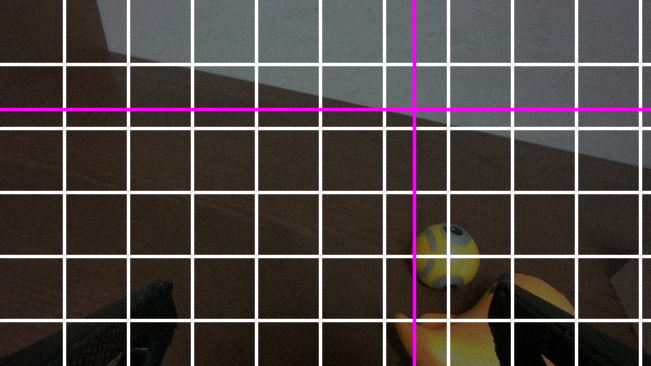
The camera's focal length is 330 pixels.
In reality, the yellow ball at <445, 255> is 0.056 m wide.
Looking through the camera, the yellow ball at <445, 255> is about 0.272 m away.
